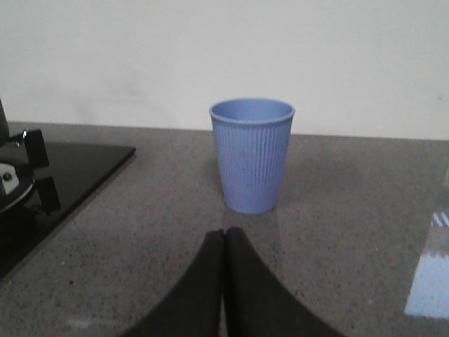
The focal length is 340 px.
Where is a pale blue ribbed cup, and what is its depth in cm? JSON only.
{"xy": [251, 126], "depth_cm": 29.3}
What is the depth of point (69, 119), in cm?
62.8
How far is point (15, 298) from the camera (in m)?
0.258
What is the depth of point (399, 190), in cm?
39.6
